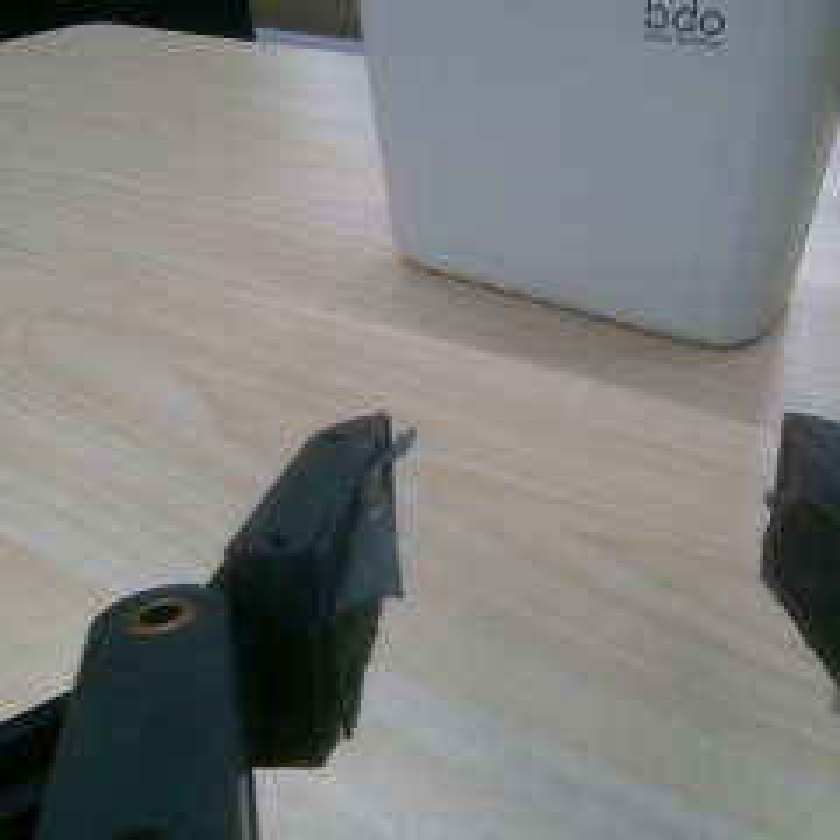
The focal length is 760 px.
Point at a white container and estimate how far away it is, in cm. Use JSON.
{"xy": [607, 131], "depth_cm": 21.0}
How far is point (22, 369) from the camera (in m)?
0.238
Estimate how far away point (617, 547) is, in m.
0.179
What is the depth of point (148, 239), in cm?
30.6
